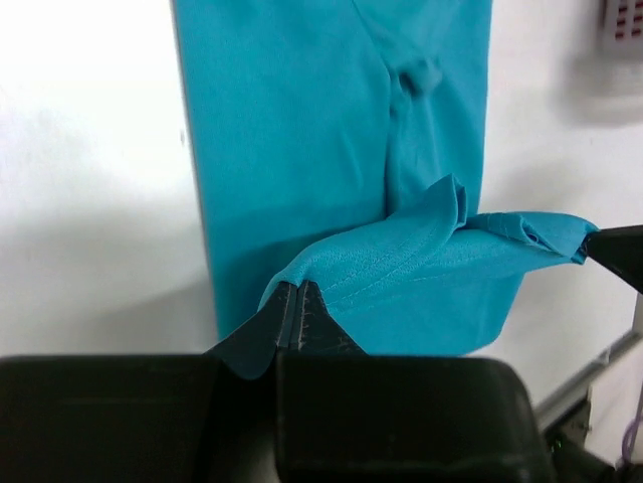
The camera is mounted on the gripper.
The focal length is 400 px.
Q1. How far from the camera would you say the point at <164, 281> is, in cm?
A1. 19.8 centimetres

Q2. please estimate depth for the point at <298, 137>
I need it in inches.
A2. 8.7 inches

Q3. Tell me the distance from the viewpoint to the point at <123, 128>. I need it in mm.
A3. 174 millimetres

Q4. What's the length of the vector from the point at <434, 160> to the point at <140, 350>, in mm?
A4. 225 millimetres

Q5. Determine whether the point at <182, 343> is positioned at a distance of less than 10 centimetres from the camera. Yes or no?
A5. no

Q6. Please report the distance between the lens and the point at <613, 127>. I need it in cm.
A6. 42.3 centimetres

